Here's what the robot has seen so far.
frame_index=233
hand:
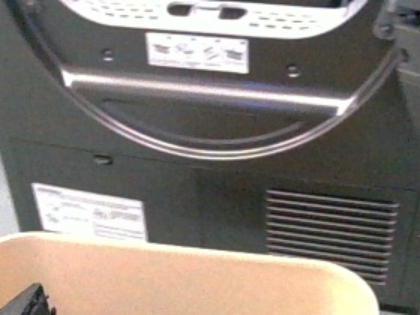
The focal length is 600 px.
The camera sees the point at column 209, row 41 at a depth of 683 mm.
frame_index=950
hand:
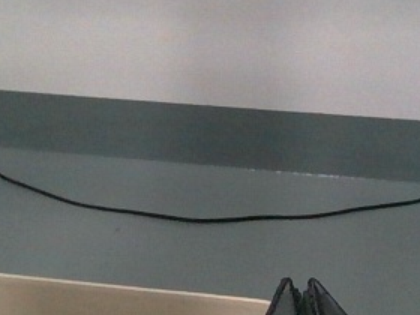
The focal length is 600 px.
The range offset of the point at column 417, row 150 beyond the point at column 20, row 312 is 449 mm.
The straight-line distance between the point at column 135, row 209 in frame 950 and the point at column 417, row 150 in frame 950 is 470 mm.
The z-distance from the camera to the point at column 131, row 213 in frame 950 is 961 mm.
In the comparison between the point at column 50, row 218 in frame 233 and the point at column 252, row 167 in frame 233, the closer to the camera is the point at column 252, row 167 in frame 233.
